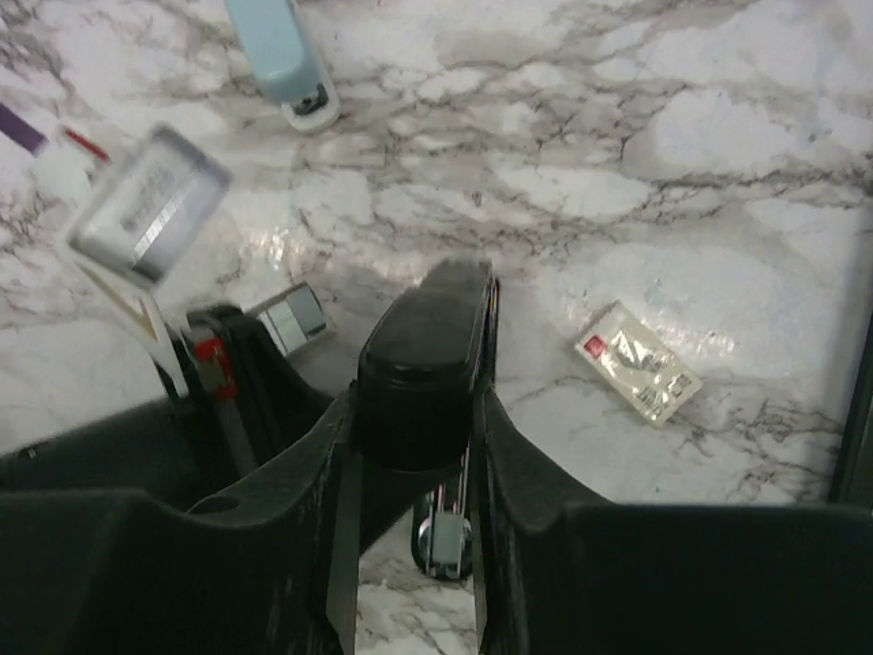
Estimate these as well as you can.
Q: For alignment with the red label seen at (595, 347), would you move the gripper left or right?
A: Right
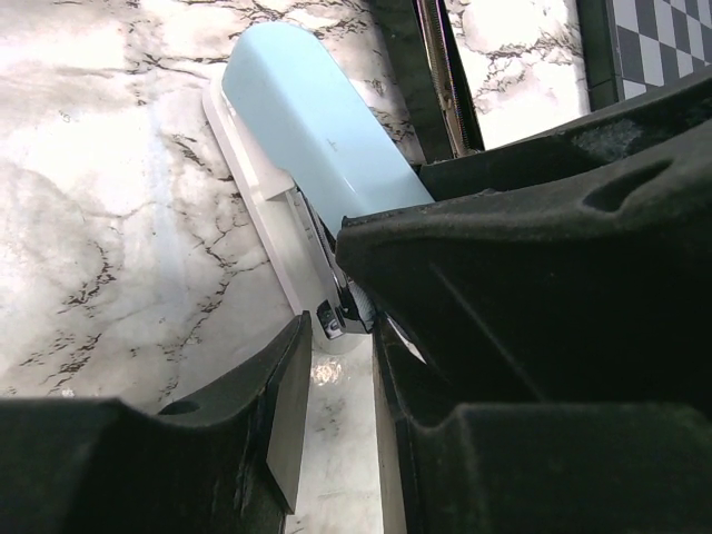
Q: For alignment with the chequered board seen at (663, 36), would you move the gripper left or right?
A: Right
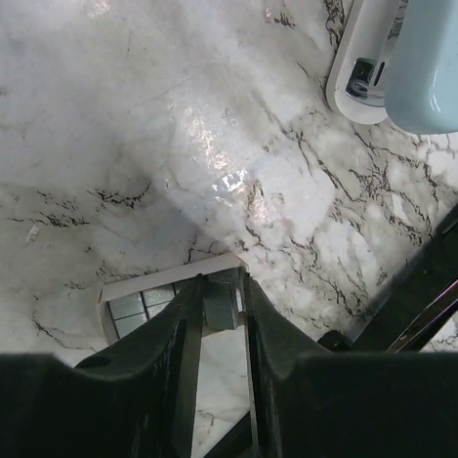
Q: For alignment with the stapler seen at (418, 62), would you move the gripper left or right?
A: Right
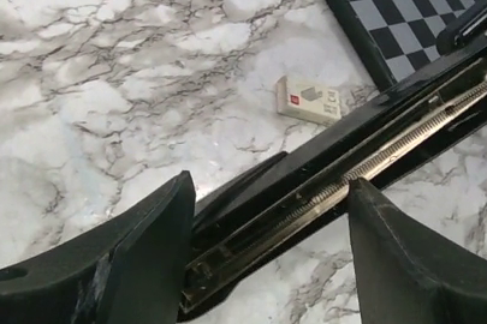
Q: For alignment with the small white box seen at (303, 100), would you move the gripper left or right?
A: Right
